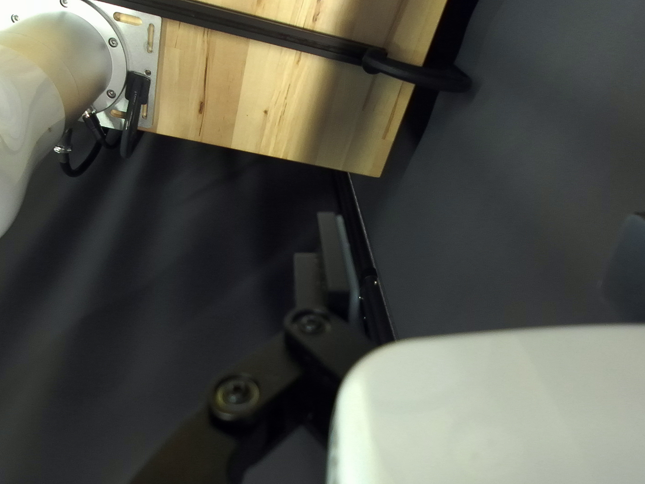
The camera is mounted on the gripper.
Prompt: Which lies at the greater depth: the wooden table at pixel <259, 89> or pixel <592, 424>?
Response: the wooden table at pixel <259, 89>

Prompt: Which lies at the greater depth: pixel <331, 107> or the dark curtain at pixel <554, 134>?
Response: pixel <331, 107>

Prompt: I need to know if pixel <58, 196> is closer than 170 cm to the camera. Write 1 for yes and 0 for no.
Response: 1

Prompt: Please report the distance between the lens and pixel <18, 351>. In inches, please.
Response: about 21.4 in

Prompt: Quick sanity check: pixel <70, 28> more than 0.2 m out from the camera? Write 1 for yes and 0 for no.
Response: 1

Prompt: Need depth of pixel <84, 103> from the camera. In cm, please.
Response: about 43.3 cm

